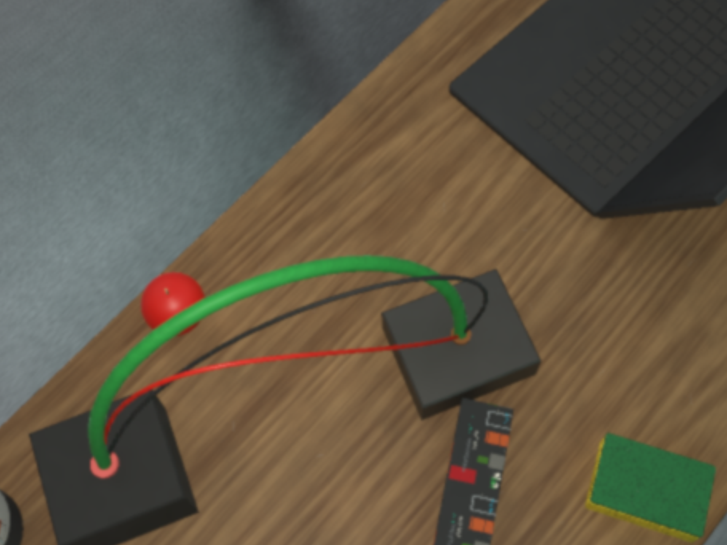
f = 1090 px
Depth estimate for the sponge located at 651,488, please.
[A] 4445 mm
[B] 972 mm
[C] 1613 mm
[D] 2678 mm
Answer: B
What's the straight distance from the sponge located at 651,488 over to the box located at 467,510?
[A] 163 mm
[B] 114 mm
[C] 80 mm
[D] 234 mm
Answer: A
What's the distance to the spot at pixel 200,292 from the camera position?
[A] 2201 mm
[B] 496 mm
[C] 1045 mm
[D] 4637 mm
Answer: C
I need the actual distance from the spot at pixel 643,93 to the laptop located at 662,80, not the on-screen one.
[A] 4 mm
[B] 7 mm
[C] 27 mm
[D] 14 mm
Answer: C
what is distance of the laptop located at 662,80 to the camera
[A] 549 mm
[B] 261 mm
[C] 1153 mm
Answer: C
Give the 3D distance separating the spot at pixel 200,292 and the spot at pixel 667,504.
[A] 466 mm
[B] 257 mm
Answer: A
